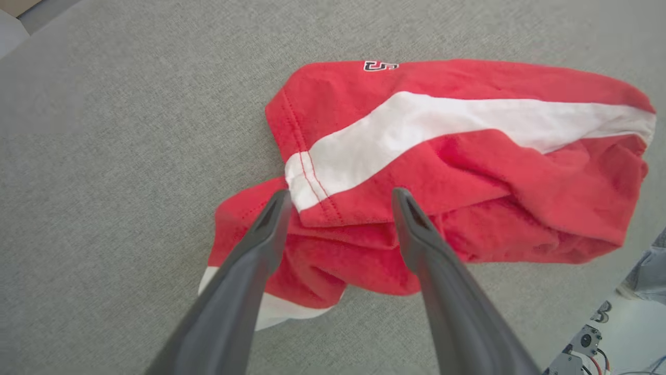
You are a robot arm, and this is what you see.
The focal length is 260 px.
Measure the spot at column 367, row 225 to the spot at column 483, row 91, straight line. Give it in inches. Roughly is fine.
About 4 in.

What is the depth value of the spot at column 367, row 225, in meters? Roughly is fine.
0.12 m or so.

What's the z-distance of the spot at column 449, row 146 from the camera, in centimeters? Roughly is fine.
13 cm.

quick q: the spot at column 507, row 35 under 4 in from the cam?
No

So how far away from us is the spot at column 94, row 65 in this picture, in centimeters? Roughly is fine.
Roughly 17 cm from the viewpoint.

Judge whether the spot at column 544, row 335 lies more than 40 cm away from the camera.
No

